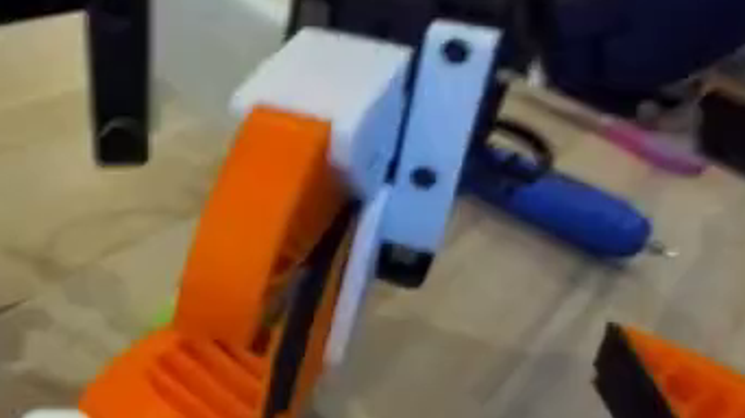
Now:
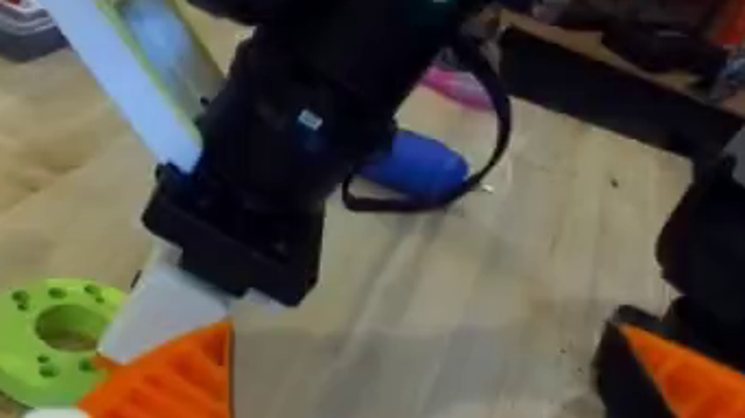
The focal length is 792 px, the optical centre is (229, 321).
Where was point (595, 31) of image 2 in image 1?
out of view
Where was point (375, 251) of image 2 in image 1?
[542, 305]
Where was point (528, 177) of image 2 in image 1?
[717, 249]
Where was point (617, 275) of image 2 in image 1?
out of view
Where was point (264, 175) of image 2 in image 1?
moved
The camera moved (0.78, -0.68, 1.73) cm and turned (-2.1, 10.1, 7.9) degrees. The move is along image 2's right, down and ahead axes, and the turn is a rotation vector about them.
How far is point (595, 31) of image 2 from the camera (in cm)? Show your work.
Same point in image 1: out of view, so can't triangulate
Depth by eye ≈ 187.9 cm
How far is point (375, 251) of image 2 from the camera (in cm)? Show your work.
Same point in image 1: (542, 305)
Lens distortion: small
Corrected for the turn = (542, 305) rotated by (2.1, -10.1, -7.9) degrees = (384, 246)
Disparity in x = 384 - 375 = 9 px, too small to triangulate
Depth by eye ≈ 56.1 cm
